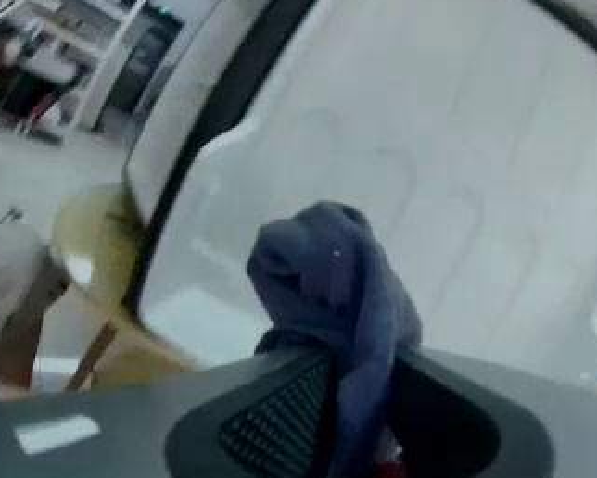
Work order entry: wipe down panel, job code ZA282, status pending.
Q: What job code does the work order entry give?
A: The job code is ZA282.
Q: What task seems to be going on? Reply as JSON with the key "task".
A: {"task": "wiping a white board or panel with a cloth"}
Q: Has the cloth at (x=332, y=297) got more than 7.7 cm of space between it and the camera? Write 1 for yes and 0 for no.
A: 1
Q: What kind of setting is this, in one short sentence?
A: It looks like an indoor room with a large white board or panel, a yellow chair and shelves in the background.
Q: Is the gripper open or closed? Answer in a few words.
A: Closed on something it's holding.
